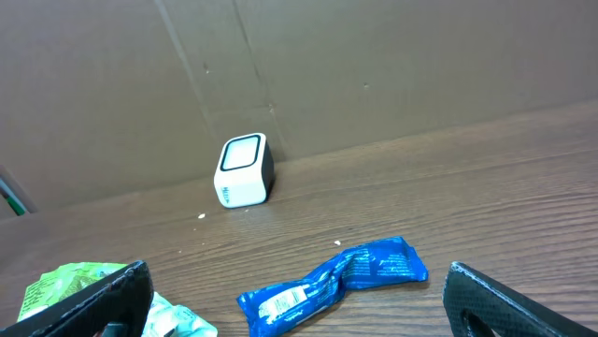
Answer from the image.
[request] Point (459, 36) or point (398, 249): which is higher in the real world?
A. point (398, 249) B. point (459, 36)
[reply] B
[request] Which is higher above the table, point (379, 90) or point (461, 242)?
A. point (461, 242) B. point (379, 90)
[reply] B
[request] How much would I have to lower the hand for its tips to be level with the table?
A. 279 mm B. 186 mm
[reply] B
